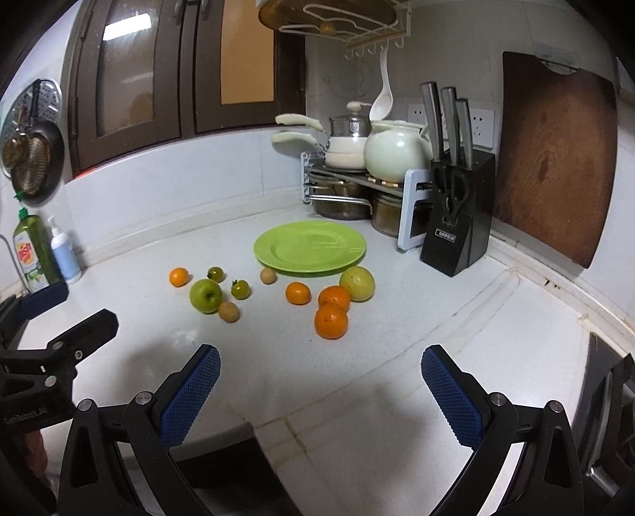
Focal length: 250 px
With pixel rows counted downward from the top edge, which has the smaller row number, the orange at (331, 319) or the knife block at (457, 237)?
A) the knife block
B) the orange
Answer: A)
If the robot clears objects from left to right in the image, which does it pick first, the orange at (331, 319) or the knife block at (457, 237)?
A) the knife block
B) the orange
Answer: B)
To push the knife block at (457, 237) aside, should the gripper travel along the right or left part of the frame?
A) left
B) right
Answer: B)
